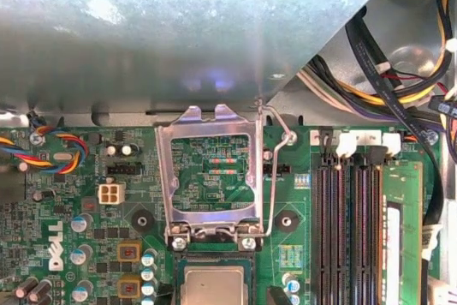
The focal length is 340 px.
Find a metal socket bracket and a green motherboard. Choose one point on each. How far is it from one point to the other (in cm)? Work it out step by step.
Metal socket bracket: at (228, 123), depth ~ 15.2 cm
Green motherboard: at (210, 164), depth ~ 17.9 cm
Difference across the image ~ 2.0 cm
Depth difference = 17.9 - 15.2 = 2.7 cm
Straight-line distance = sqrt(difference across the image**2 + depth difference**2) = sqrt(2.0**2 + 2.7**2) = 3.4 cm
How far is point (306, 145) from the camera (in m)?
0.18
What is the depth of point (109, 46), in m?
0.08
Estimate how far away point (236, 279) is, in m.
0.17
